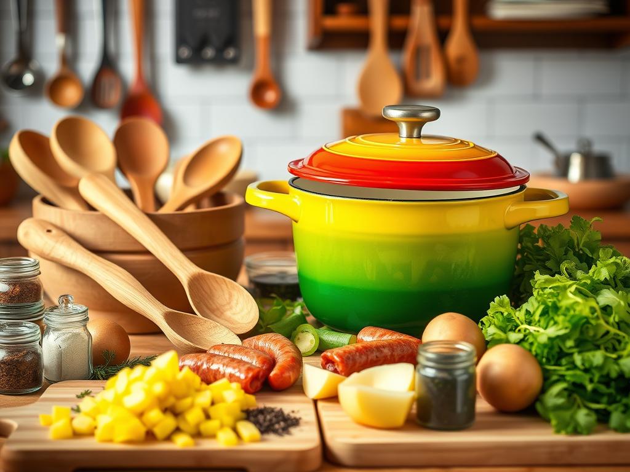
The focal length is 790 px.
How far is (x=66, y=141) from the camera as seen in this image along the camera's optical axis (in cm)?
142

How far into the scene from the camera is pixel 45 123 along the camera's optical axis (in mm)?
2928

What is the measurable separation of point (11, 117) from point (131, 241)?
6.37 ft

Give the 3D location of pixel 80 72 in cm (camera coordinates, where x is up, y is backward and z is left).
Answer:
(60, -290, 86)

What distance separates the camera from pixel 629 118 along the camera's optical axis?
3096 mm

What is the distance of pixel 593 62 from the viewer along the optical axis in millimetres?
3029

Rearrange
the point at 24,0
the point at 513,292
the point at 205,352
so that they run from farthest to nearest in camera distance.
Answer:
1. the point at 24,0
2. the point at 513,292
3. the point at 205,352

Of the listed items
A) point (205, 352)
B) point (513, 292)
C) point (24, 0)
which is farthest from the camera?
point (24, 0)

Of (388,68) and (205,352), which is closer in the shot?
(205,352)

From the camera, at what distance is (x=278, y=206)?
3.92ft

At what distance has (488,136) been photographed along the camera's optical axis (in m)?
3.06

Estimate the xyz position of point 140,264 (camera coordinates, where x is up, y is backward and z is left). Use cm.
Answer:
(-4, -123, 27)

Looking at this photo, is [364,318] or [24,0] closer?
[364,318]

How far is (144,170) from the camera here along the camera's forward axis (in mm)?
1474

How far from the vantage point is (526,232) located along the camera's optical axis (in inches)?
50.5

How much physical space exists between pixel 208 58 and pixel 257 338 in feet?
6.47

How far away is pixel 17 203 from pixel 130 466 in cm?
220

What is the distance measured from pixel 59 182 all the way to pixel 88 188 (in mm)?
141

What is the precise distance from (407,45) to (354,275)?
1.90 m

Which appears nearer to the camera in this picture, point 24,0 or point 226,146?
point 226,146

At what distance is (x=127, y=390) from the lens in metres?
0.84

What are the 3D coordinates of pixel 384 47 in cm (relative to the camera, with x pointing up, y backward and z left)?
(68, -285, -25)

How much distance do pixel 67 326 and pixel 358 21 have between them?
1.93 meters
